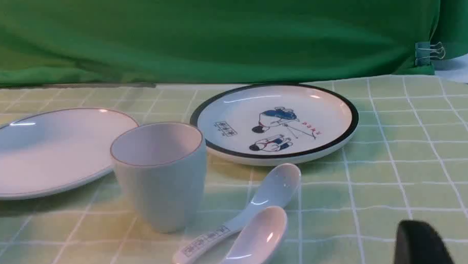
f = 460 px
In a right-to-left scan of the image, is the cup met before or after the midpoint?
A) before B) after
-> B) after
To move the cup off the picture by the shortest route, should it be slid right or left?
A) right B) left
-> B) left
